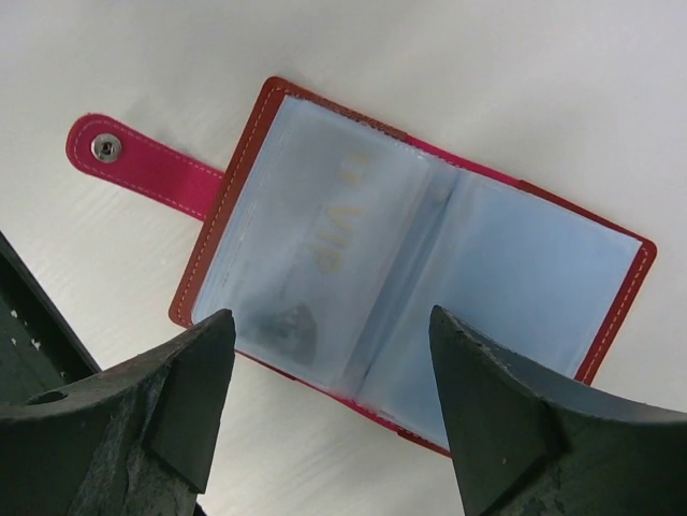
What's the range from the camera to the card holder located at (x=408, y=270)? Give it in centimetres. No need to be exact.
About 15 centimetres.

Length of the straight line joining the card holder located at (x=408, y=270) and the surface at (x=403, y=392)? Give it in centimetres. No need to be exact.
~5 centimetres

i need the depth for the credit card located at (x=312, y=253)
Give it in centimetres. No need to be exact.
Close to 16 centimetres.

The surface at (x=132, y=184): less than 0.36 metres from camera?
Yes

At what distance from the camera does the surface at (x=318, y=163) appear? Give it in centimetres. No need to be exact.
15 centimetres from the camera.

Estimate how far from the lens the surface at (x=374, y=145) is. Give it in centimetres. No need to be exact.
It's 15 centimetres away.

